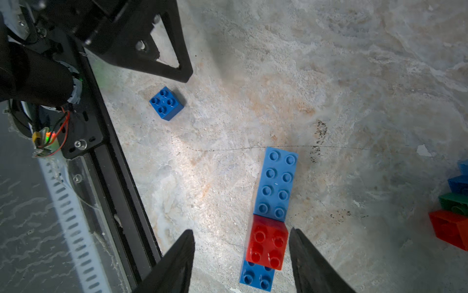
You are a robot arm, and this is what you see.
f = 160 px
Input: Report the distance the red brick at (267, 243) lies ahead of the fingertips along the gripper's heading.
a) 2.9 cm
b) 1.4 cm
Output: a
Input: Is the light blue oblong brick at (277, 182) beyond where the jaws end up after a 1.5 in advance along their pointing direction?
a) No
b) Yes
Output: b
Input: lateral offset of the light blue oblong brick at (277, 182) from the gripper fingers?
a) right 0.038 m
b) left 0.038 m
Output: a
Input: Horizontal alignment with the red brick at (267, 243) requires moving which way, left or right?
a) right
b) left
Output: a
